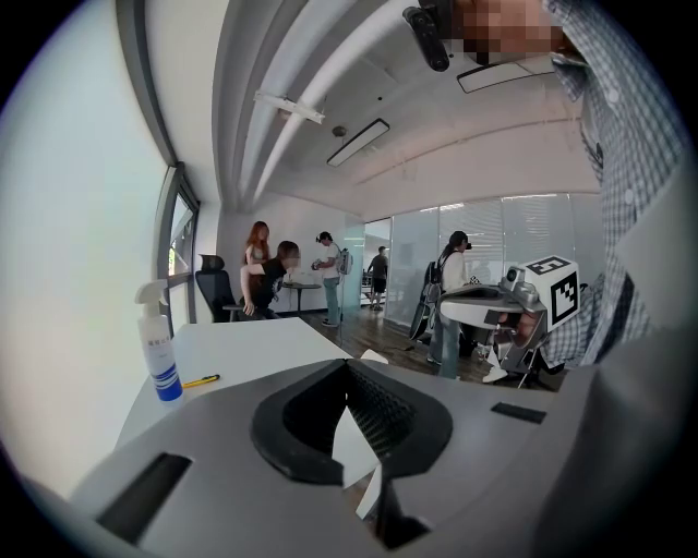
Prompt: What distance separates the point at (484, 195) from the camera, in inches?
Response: Roughly 82.4in from the viewpoint.

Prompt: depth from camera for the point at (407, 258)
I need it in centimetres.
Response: 343.7cm from the camera.

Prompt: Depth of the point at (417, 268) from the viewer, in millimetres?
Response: Looks like 3220mm.

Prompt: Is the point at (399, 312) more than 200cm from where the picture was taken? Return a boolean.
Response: true

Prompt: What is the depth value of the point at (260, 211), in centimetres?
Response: 289.1cm.

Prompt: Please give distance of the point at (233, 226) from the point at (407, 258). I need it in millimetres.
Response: About 3538mm.

